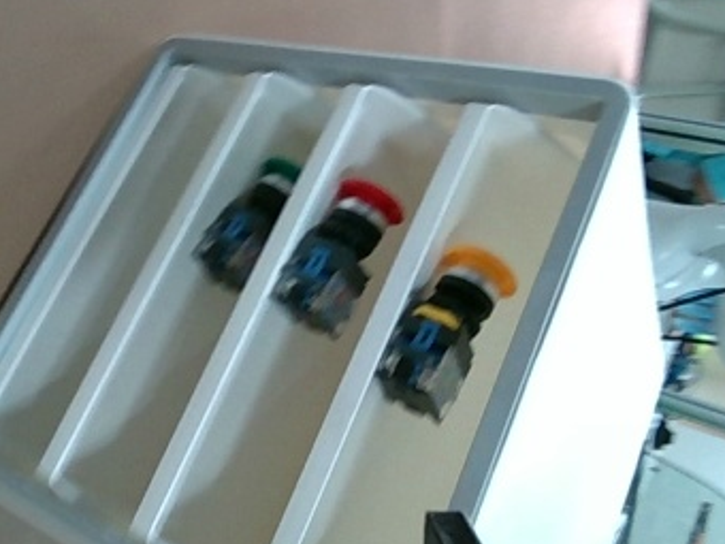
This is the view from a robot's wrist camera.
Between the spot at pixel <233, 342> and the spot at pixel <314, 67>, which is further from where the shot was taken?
the spot at pixel <314, 67>
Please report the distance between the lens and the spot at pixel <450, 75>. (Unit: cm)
~41.3 cm
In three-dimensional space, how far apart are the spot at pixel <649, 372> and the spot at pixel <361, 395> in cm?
~26.0 cm
